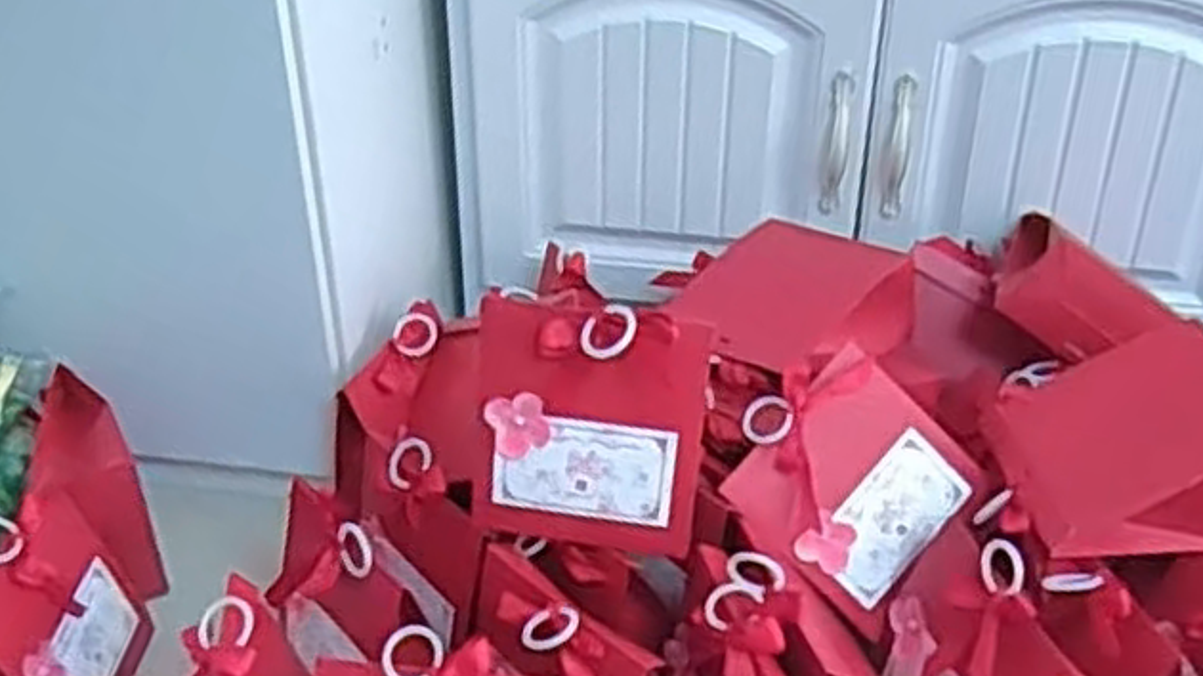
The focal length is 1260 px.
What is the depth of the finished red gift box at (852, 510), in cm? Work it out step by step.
Edges: (794, 401), (945, 533)
True span ≈ 14.9 cm
Apparent span = sqrt((945 - 794)^2 + (533 - 401)^2) = 201 px
Depth = focal length * true span / apparent span = 1260 * 14.9 / 201 = 93.4 cm
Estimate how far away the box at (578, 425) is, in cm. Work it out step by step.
Edges: (608, 303), (608, 548)
True span ≈ 16.3 cm
Apparent span = 548 - 303 = 245 px
Depth = focal length * true span / apparent span = 1260 * 16.3 / 245 = 83.8 cm
